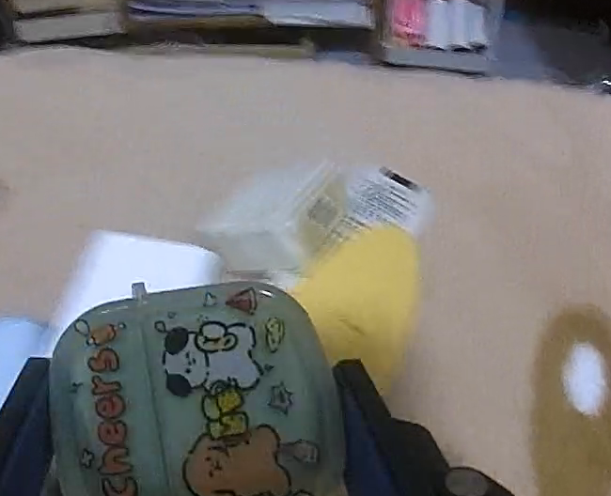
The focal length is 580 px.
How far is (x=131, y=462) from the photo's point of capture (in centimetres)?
9.8

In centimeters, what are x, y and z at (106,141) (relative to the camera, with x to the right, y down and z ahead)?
(-10.8, -5.9, 30.1)

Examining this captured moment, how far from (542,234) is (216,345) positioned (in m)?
0.205

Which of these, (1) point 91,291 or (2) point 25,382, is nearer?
(2) point 25,382

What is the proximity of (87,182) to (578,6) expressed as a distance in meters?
1.230

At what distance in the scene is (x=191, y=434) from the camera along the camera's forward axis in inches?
3.99

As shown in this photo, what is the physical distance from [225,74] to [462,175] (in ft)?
0.510

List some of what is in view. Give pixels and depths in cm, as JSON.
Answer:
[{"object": "yellow oval plate", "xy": [361, 304], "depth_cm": 21.8}, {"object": "white charger block", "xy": [140, 267], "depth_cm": 22.3}, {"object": "cream adapter", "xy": [262, 215], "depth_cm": 22.6}, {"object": "green cartoon-printed case", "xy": [196, 426], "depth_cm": 10.2}]

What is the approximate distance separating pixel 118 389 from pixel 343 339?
0.116 meters

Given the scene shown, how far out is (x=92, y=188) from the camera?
0.279m

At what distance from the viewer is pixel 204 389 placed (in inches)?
4.17

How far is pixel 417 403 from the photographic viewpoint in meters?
0.214

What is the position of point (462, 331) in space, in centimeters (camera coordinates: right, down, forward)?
(6.6, 3.4, 23.4)

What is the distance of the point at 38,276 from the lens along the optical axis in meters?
0.244

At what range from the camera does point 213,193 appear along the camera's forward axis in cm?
27.8

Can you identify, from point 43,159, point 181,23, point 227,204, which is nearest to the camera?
point 227,204

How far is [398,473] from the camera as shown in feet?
0.279

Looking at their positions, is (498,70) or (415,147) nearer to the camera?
(415,147)
